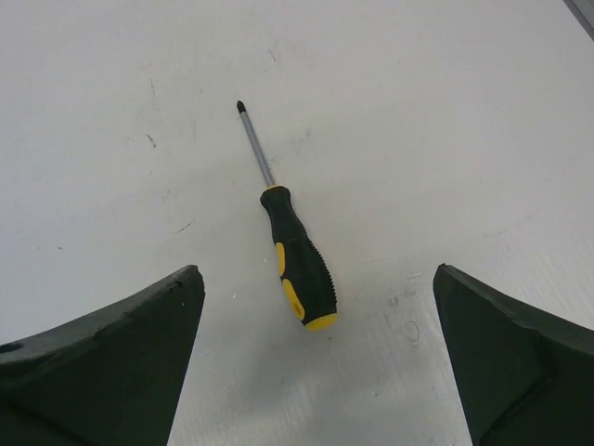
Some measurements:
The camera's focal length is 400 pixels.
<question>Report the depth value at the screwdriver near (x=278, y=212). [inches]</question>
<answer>Around 9.1 in.</answer>
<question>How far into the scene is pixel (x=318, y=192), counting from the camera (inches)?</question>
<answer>Approximately 9.6 in.</answer>
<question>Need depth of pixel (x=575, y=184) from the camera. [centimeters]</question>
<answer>Estimated at 22.0 cm.</answer>
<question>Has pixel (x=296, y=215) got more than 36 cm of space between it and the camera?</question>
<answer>No.</answer>
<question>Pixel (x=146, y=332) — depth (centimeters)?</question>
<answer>It's roughly 10.4 cm from the lens.</answer>
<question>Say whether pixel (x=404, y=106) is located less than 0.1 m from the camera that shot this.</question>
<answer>No.</answer>
